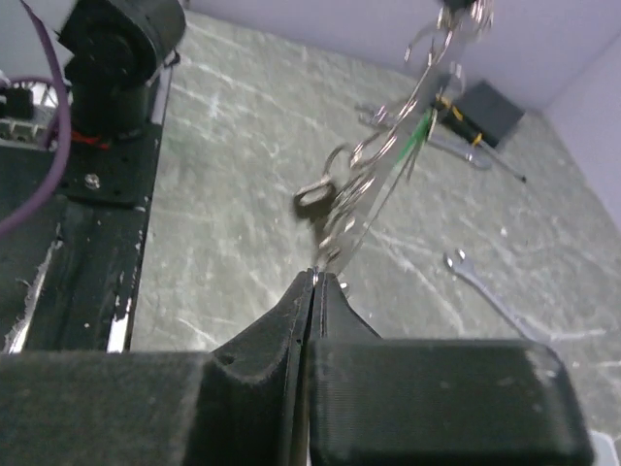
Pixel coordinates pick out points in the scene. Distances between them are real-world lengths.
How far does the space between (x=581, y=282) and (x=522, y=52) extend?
17.12 inches

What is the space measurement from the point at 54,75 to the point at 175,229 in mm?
155

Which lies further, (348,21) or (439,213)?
(348,21)

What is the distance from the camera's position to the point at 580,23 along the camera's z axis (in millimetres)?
693

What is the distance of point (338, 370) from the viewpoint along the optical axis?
0.032 meters

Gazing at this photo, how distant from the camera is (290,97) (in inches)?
22.02

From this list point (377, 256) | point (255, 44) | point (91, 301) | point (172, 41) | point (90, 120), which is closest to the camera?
point (91, 301)

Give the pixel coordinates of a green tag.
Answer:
[417, 134]

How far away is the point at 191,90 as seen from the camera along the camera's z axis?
0.501 metres

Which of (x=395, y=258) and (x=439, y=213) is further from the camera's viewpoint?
(x=439, y=213)

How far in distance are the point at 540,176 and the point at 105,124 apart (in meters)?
0.633

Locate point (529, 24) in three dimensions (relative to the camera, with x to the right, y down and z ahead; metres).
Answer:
(0.372, -0.353, 0.687)

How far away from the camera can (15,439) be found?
0.031 metres

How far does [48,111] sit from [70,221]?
124 mm

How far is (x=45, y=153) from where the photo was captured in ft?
1.242

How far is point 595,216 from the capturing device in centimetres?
65.9

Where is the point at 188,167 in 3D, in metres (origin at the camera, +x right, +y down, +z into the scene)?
(-0.122, -0.066, 0.432)

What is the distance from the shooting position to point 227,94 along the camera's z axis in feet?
1.701
